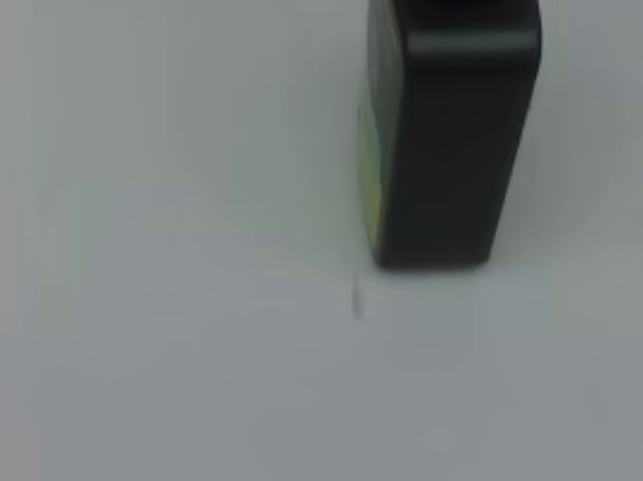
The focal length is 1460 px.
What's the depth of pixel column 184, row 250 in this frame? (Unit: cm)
42.1 cm.

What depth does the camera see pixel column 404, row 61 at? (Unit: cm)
31.8 cm.

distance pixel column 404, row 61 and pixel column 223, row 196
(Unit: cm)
12.5 cm.

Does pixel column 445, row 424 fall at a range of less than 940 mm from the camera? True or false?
True.

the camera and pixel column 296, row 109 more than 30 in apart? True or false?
False.

